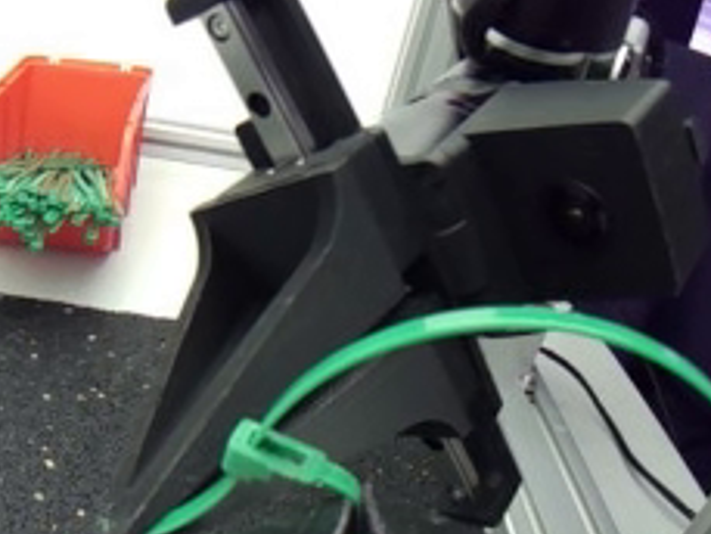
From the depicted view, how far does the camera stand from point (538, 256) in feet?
0.533

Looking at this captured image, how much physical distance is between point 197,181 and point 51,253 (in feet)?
0.796

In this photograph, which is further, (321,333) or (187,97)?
(187,97)

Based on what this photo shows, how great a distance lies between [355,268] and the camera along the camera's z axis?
137mm

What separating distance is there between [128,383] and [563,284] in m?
0.350

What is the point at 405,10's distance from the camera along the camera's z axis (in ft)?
2.624

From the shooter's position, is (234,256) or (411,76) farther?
(411,76)

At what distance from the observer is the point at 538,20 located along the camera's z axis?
0.607 ft

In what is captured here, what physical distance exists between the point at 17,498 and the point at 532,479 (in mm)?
310

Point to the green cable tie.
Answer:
(277, 461)

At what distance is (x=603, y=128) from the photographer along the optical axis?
13.2 centimetres

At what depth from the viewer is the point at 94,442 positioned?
0.388m

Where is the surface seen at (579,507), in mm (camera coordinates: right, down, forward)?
(142, 151, 410)

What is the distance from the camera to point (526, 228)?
0.525 ft

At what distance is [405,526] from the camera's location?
84 mm

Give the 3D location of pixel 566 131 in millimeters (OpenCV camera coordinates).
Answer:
(43, -28, 139)

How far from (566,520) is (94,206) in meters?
0.375

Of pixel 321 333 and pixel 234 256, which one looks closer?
pixel 321 333
